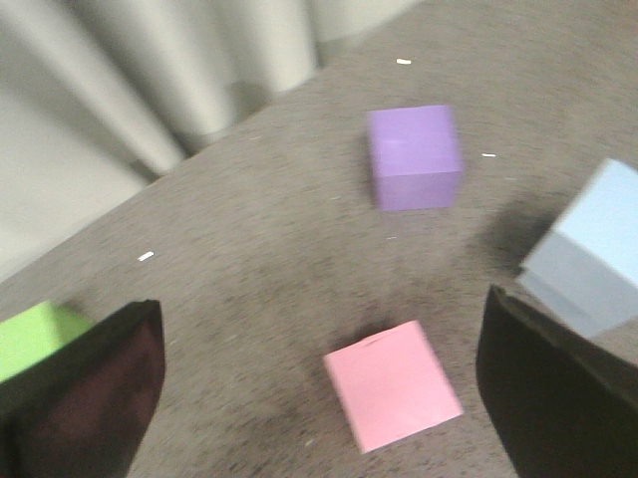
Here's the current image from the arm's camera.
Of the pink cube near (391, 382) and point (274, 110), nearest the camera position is the pink cube near (391, 382).
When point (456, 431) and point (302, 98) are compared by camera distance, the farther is point (302, 98).
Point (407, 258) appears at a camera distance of 0.39 m.
